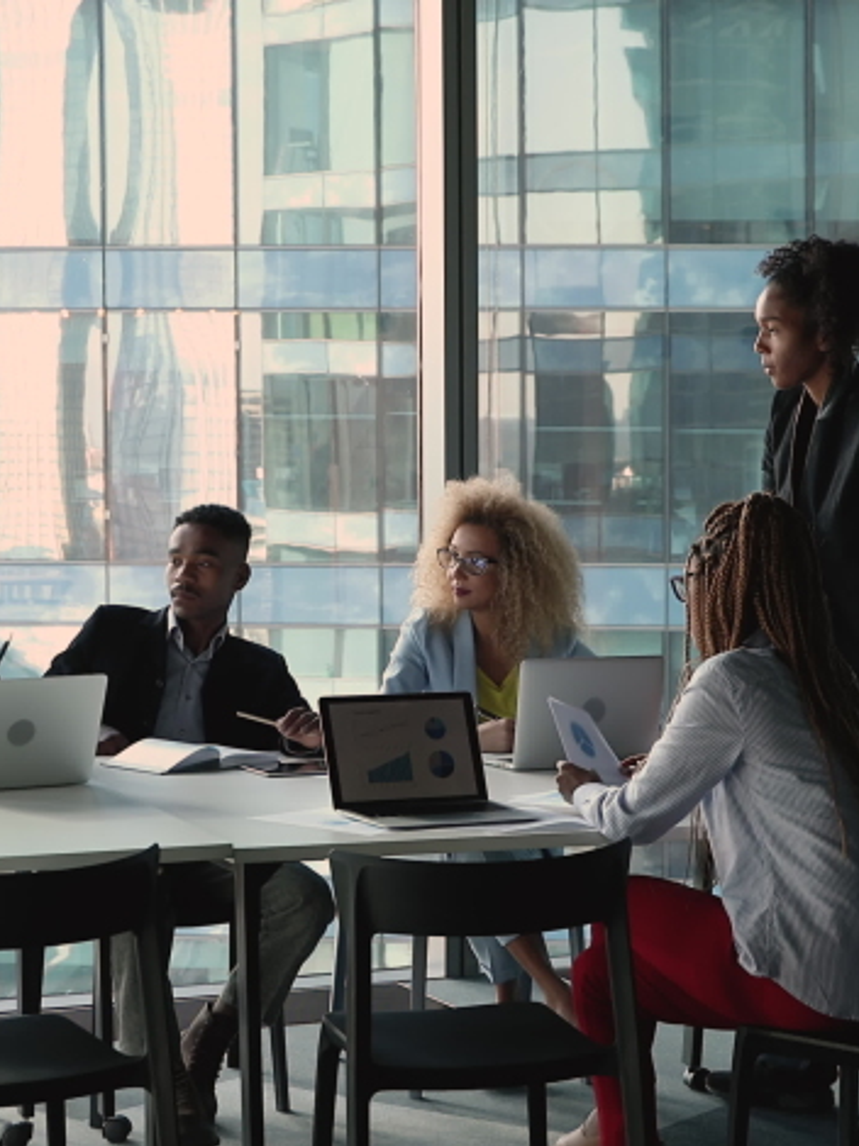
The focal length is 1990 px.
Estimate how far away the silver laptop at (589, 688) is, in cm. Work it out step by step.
Edges: (516, 710), (663, 710)
Physical span ~ 28.0 cm
Span in the image = 663 - 516 = 147 px
Distance = focal length * physical span / span in the image = 1990 * 28.0 / 147 = 379.0 cm
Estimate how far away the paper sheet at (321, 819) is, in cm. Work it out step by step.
Edges: (257, 816), (387, 832)
Physical span ~ 21.3 cm
Span in the image = sqrt((387 - 257)**2 + (832 - 816)**2) = 131 px
Distance = focal length * physical span / span in the image = 1990 * 21.3 / 131 = 323.6 cm
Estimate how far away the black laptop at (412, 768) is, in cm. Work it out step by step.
Edges: (318, 702), (507, 810)
Physical span ~ 36.7 cm
Span in the image = sqrt((507 - 318)**2 + (810 - 702)**2) = 218 px
Distance = focal length * physical span / span in the image = 1990 * 36.7 / 218 = 335.0 cm
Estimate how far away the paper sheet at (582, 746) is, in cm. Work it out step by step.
Edges: (553, 697), (608, 784)
Physical span ~ 17.7 cm
Span in the image = sqrt((608 - 553)**2 + (784 - 697)**2) = 103 px
Distance = focal length * physical span / span in the image = 1990 * 17.7 / 103 = 342.0 cm
